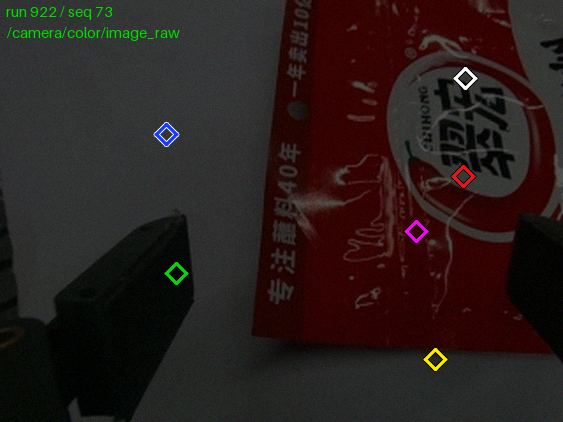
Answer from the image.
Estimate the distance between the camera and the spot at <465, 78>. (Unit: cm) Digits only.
15.1
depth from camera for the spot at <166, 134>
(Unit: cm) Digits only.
16.1
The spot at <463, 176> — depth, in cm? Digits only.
13.2
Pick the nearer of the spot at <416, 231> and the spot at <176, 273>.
spot at <176, 273>
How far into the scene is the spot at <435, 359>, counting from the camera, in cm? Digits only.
10.8
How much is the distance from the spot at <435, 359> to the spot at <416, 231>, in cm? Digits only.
3.9
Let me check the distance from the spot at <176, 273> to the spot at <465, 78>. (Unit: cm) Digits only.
13.6
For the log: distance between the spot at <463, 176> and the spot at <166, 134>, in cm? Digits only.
11.8
